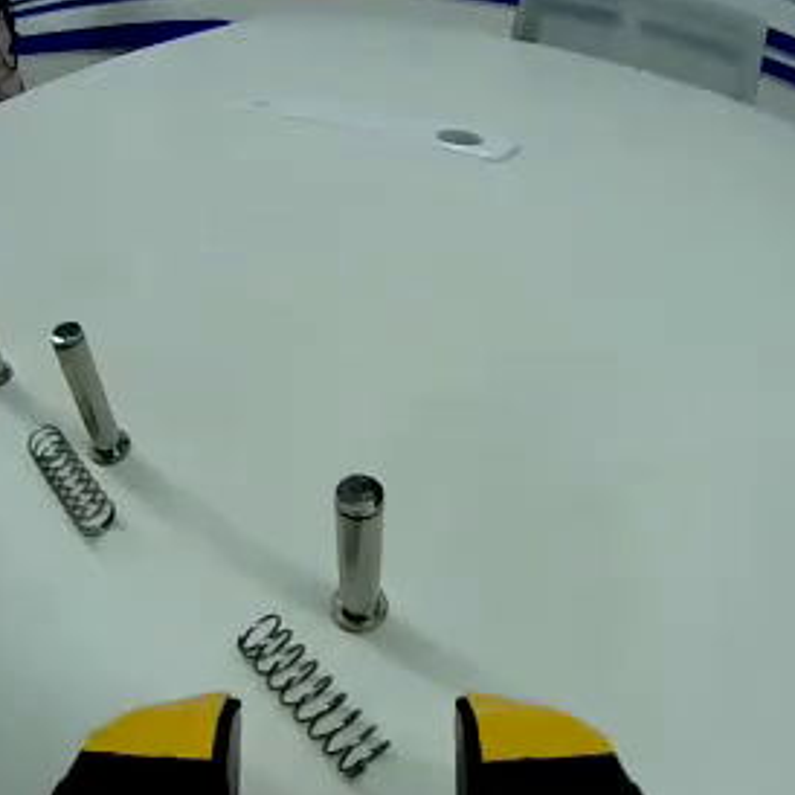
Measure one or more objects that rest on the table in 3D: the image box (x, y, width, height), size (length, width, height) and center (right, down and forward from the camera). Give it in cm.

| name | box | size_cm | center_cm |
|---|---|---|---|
| metal pin | [331, 473, 58, 160] | [1.3, 1.2, 5.8] | [-1.0, 4.4, 15.4] |

